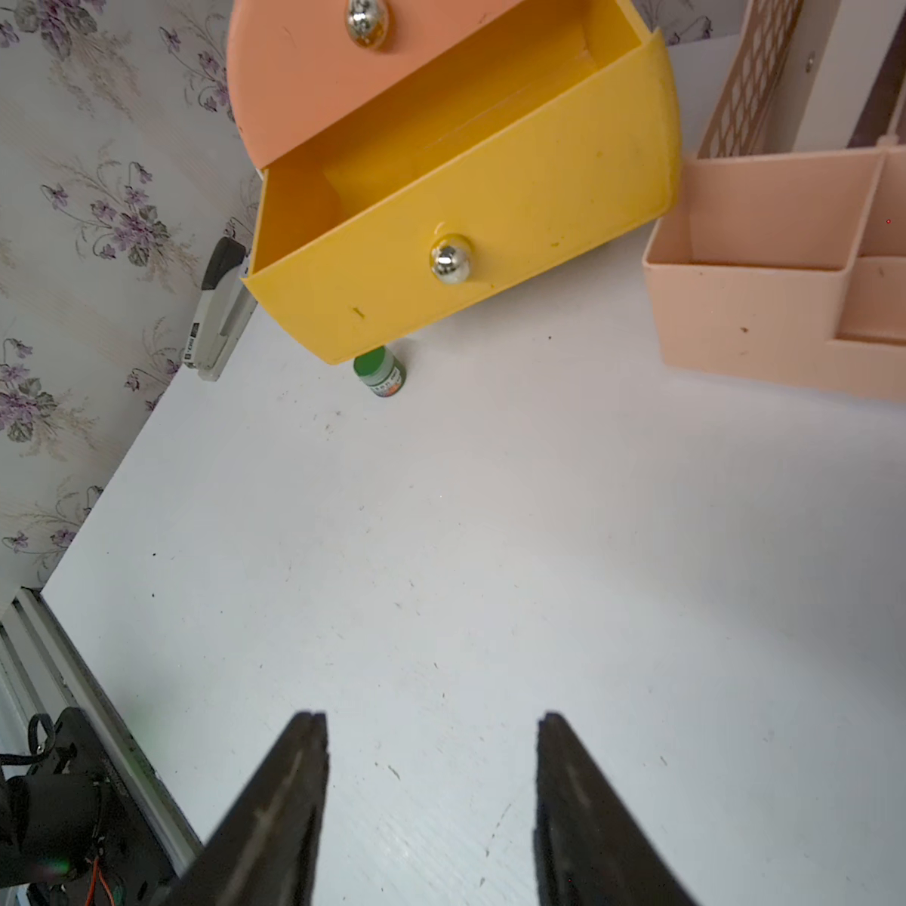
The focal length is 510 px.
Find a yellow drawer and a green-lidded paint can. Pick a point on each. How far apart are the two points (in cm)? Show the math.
Yellow drawer: at (519, 146), depth ≈ 23.2 cm
Green-lidded paint can: at (378, 369), depth ≈ 41.2 cm
Difference across the image ≈ 10.3 cm
Depth difference = 41.2 - 23.2 = 18.0 cm
Distance = sqrt(difference across the image^2 + depth difference^2) = sqrt(10.3^2 + 18.0^2) = 20.7 cm
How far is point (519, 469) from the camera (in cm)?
35.0
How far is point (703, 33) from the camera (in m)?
0.460
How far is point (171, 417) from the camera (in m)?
0.597
